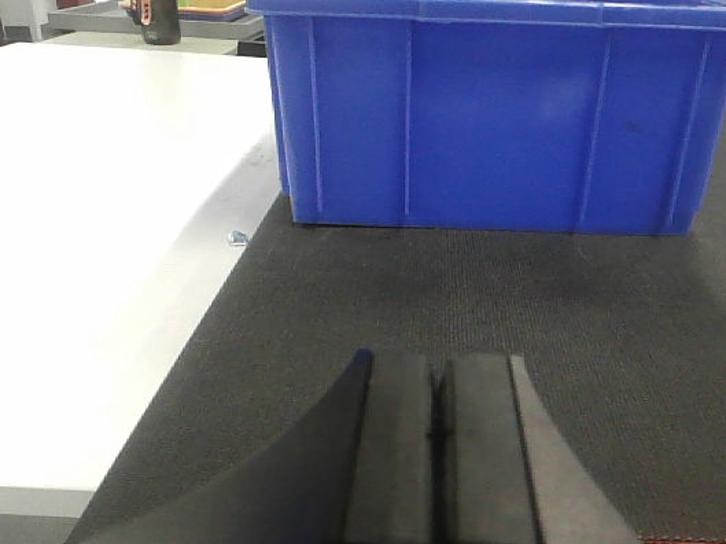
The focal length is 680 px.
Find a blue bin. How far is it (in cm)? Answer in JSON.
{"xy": [474, 98], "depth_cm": 47.2}
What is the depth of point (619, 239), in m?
0.517
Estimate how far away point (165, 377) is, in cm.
37.6
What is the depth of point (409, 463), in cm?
8.3
